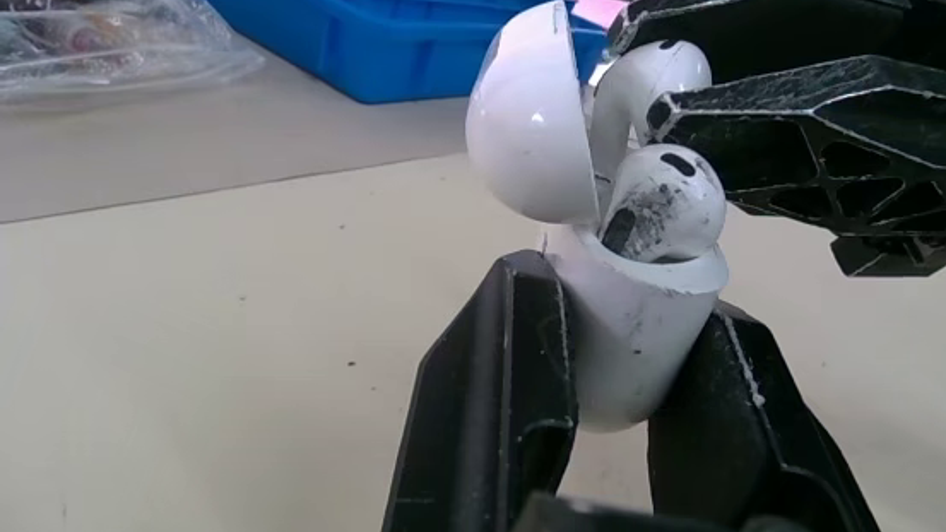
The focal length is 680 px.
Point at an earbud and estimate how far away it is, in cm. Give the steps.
Position in the image: (668, 207)
Endpoints: (613, 191), (722, 221)
Size in the image = √((722 - 613)² + (221 - 191)²) = 113 px
Real size ≈ 1.2 cm
Depth = focal length · real size / size in the image = 680 · 1.2 / 113 = 7.2 cm
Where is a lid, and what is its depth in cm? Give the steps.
Position in the image: (526, 122)
Endpoints: (466, 129), (583, 110)
Size in the image = √((583 - 466)² + (129 - 110)²) = 119 px
Real size ≈ 1.3 cm
Depth = focal length · real size / size in the image = 680 · 1.3 / 119 = 7.4 cm
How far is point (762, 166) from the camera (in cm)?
8.9
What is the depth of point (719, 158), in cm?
8.7
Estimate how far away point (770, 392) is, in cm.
6.7
